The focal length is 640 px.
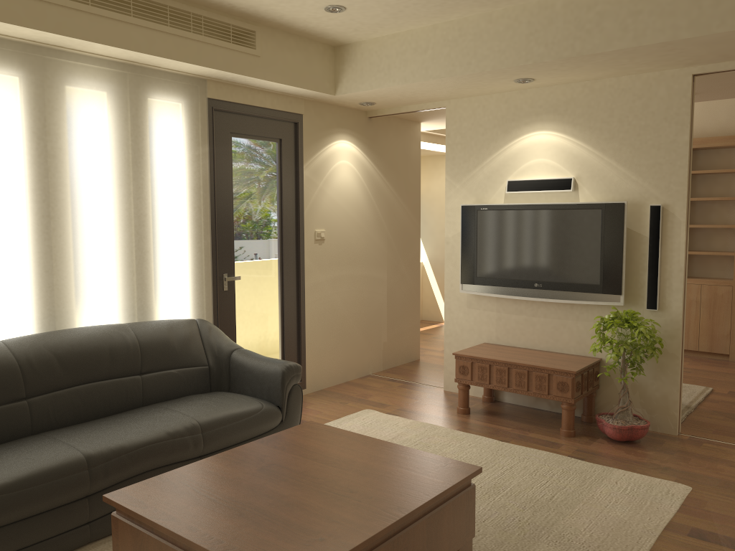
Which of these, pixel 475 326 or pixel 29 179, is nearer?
pixel 29 179

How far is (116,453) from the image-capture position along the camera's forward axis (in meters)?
3.15

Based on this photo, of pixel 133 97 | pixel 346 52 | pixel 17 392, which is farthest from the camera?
pixel 346 52

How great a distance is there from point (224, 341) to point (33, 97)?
6.32 ft

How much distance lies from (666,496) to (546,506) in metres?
0.72

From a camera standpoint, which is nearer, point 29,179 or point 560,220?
point 29,179

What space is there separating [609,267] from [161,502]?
11.6ft

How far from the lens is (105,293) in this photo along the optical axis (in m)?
4.15

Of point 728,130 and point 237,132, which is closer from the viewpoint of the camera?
point 237,132

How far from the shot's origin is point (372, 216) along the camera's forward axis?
6.31 meters

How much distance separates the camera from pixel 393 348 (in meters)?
6.72

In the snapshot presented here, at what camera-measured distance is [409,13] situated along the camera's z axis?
14.6 ft

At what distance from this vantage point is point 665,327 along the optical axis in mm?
4591

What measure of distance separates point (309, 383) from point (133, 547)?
331 centimetres

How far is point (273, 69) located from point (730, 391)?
4.87m

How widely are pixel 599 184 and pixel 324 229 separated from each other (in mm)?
2374

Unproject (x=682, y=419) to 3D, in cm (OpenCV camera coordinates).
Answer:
(243, 111, 492)

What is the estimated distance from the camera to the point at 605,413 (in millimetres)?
4665

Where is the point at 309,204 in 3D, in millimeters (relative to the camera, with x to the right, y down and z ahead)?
(-516, -629, 5609)

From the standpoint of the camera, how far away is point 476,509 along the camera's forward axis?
345 cm

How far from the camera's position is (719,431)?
469 cm

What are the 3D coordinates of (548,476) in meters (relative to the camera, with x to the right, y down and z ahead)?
(1.10, 1.22, 3.88)

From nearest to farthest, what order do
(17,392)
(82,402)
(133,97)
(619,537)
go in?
1. (619,537)
2. (17,392)
3. (82,402)
4. (133,97)
